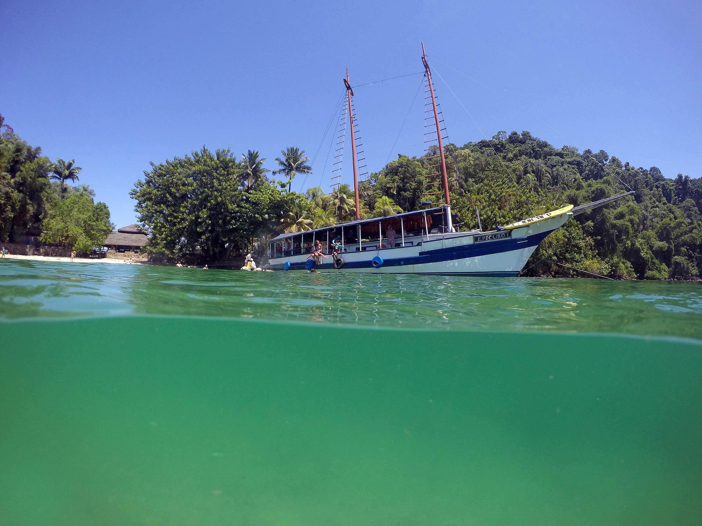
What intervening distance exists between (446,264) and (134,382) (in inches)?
558

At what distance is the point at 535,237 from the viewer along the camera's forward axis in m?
16.9

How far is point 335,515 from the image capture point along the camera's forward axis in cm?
391

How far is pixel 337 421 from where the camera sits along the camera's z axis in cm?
683

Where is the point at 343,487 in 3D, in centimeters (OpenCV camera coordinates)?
(-9, 272, 439)

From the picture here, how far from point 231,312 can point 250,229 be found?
1156 inches

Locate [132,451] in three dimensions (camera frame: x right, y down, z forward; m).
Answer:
(-2.80, 2.42, 4.64)

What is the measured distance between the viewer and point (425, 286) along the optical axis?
10961 millimetres

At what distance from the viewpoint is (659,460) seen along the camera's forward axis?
6.18 metres

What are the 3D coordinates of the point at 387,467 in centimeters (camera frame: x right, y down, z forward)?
(49, 274, 484)

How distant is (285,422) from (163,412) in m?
2.00

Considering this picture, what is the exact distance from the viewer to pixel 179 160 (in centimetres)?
3631

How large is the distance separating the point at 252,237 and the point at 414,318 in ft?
105

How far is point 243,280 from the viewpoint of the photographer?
11117 mm

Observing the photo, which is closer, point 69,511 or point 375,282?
point 69,511

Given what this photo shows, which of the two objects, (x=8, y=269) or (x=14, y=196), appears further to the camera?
(x=14, y=196)

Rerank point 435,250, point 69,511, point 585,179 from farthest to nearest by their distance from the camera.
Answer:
point 585,179, point 435,250, point 69,511

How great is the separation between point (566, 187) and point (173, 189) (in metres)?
42.9

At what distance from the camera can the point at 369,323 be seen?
19.7 feet

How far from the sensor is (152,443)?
4.94m

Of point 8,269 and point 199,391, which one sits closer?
point 199,391

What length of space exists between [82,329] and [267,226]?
29792mm

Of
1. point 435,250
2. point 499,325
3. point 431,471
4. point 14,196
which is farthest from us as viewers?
point 14,196
